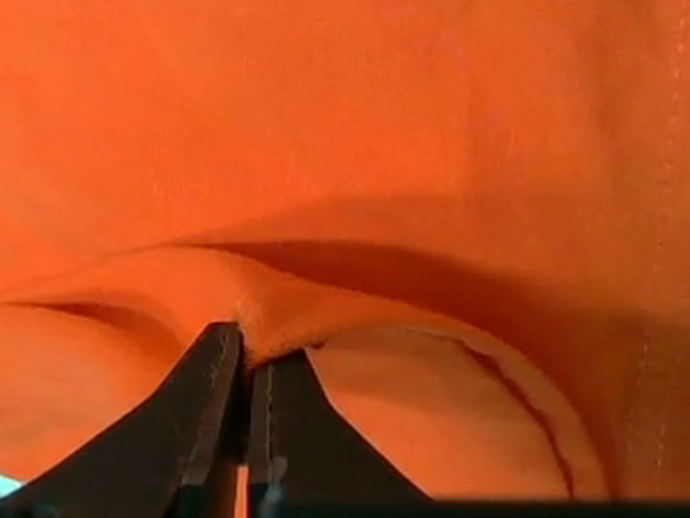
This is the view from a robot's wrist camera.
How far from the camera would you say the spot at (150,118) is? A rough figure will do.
The spot at (150,118) sits about 216mm away.
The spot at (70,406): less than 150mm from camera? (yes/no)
No
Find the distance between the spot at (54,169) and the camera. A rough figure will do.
Looks like 246mm.
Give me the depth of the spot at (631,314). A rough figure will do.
163mm from the camera.
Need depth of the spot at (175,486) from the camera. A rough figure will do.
Around 84mm.
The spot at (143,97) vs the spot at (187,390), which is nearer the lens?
The nearer one is the spot at (187,390).
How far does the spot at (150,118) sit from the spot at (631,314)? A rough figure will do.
I get 120mm.
